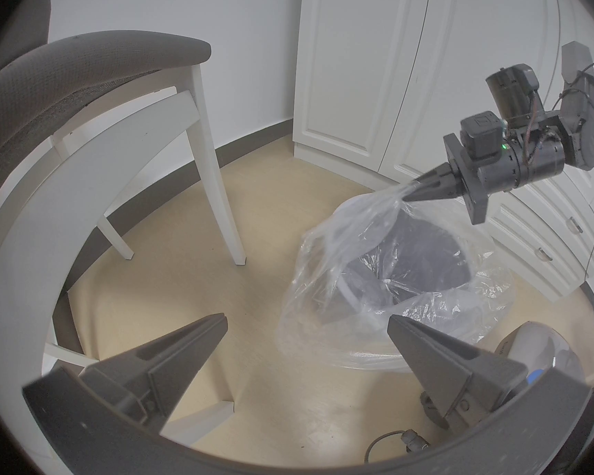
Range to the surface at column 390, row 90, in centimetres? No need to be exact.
40 centimetres.

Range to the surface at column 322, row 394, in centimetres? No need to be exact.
28 centimetres.

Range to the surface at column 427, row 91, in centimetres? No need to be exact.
34 centimetres.

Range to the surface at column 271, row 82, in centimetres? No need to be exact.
67 centimetres.

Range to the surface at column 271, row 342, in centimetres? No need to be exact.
35 centimetres.

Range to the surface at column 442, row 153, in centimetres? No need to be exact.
43 centimetres.

